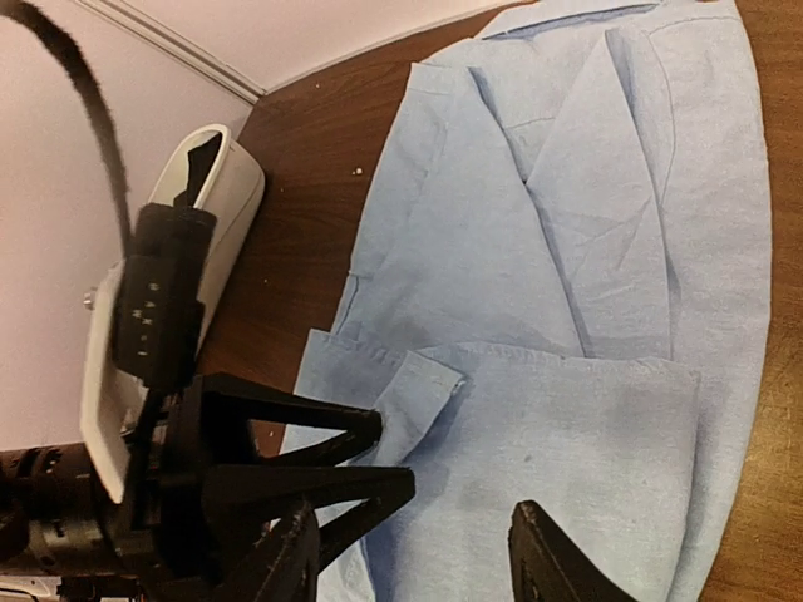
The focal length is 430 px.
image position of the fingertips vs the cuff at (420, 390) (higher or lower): Lower.
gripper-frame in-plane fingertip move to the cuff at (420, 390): Right 0.005 metres / down 0.045 metres.
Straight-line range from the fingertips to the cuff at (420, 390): 0.127 metres.
